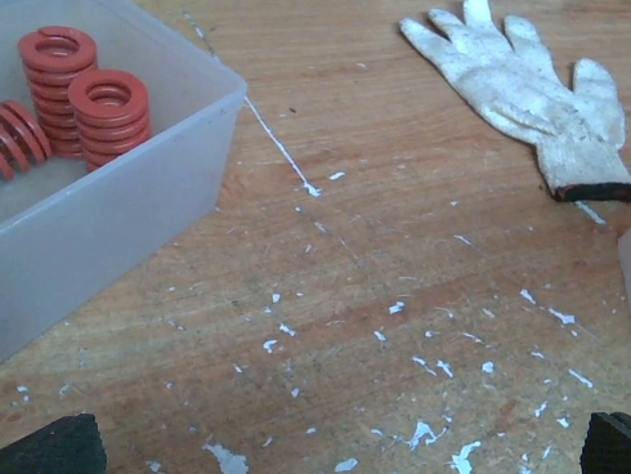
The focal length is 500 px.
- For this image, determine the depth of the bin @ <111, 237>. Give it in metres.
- approximately 0.187 metres
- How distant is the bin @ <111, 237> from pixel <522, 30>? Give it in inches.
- approximately 14.8 inches
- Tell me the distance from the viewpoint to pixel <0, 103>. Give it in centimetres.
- approximately 22.5 centimetres
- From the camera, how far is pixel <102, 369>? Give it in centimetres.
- approximately 19.2 centimetres
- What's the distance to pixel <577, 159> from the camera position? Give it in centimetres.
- approximately 31.8 centimetres
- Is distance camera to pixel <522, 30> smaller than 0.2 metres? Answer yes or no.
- no
